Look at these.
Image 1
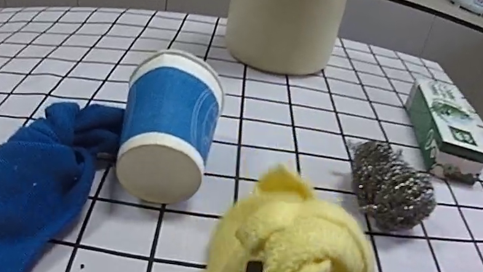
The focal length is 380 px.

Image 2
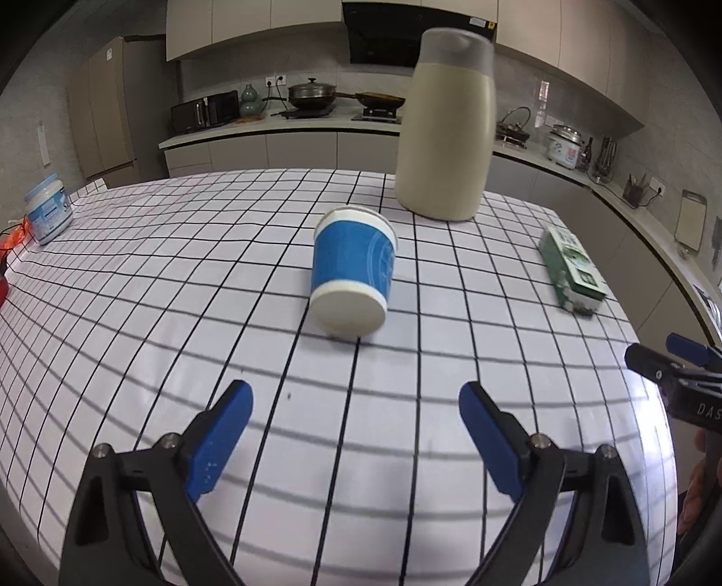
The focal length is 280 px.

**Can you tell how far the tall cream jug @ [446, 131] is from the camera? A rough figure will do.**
about 255 mm

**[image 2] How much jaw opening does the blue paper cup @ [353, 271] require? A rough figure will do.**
about 55 mm

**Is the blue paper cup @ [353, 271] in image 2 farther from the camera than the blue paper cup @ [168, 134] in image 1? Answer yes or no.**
no

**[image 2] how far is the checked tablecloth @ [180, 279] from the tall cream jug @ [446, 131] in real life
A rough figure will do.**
about 332 mm

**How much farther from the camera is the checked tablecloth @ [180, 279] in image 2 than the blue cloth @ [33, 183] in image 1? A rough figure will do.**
61 mm

